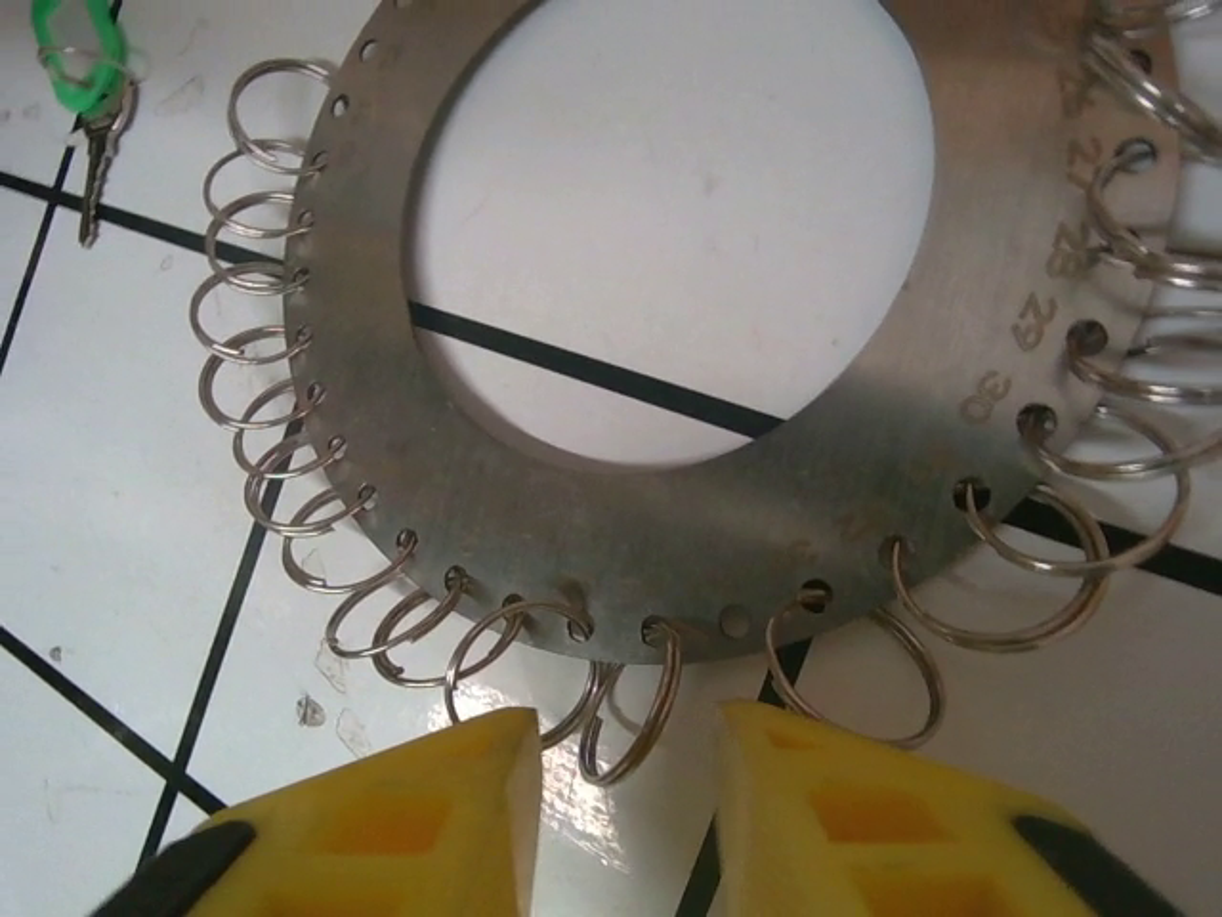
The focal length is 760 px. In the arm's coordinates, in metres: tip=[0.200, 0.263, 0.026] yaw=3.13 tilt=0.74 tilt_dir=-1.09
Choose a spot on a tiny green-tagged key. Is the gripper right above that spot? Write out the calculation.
Tiny green-tagged key: pixel (86, 106)
Spot straight below the gripper: (670, 725)
Offset right in the image ≈ -0.139 m
Offset up in the image ≈ 0.134 m
Image right, in the arm's axes = (cos(yaw), sin(yaw)) = (cos(3.13), sin(3.13)) = (-1.000, 0.012)
Image up, in the arm's axes = (-sin(yaw), cos(yaw)) = (-0.012, -1.000)
Move = offset right * image right + offset up * image up = -0.139 * (-1.000, 0.012) + 0.134 * (-0.012, -1.000) = (0.137, -0.136) m
New position = tip + move = (0.200, 0.263) + (0.137, -0.136) = (0.337, 0.127) m
Length of the move = sqrt(0.137^2 + (-0.136)^2) = 0.193 m
Lined up (within 0.02 m)? 0.193 >= 0.02, so no
